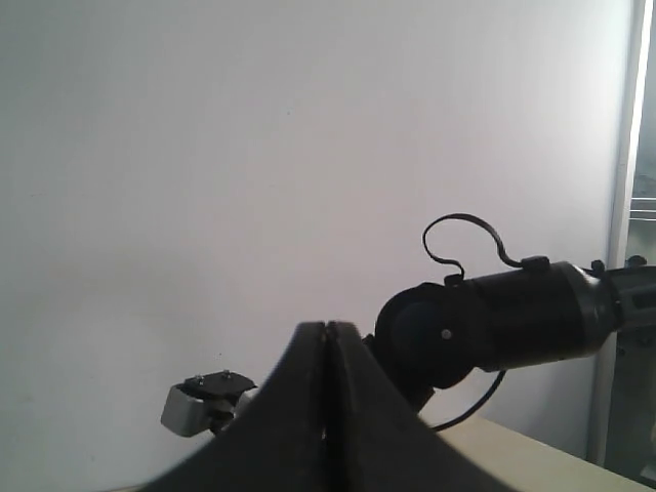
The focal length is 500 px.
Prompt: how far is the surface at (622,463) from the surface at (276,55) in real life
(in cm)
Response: ~162.9 cm

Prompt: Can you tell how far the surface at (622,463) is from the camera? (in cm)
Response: ~156.7 cm

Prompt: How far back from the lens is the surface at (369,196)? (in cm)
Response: ~84.3 cm

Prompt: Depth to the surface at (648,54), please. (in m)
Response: ~1.273 m

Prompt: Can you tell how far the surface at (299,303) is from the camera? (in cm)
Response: ~78.6 cm

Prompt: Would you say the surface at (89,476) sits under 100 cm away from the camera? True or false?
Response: True

